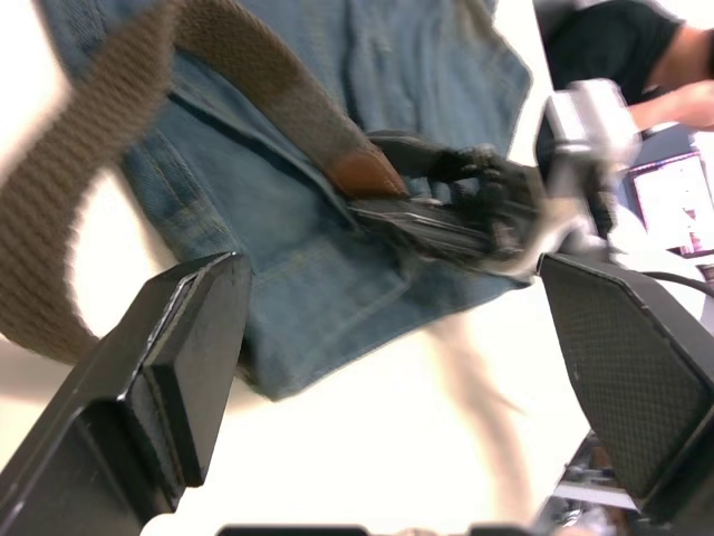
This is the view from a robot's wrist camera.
Measured from the camera, the spot at [508, 331] is 14.2 inches away.
The vector from the spot at [517, 418] to the spot at [365, 171] has a length of 9.4 inches.
From where the picture was taken, the spot at [517, 418] is about 13.6 inches away.
The camera's distance to the spot at [693, 472] comes out to 2.4 inches.
Out of the spot at [431, 400] and the spot at [365, 171], the one further from the camera is the spot at [431, 400].
The spot at [602, 405] is at a depth of 3.0 inches.
The spot at [668, 381] lies at roughly 2.4 inches from the camera.
